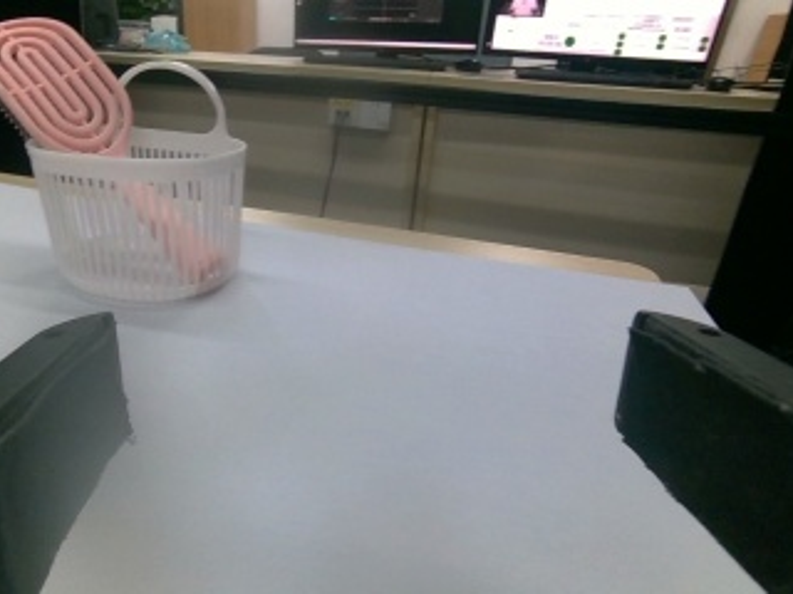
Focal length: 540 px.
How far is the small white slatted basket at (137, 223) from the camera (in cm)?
34.0
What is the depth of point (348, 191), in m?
1.594
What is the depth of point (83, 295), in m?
0.354
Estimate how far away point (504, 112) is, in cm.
135.8
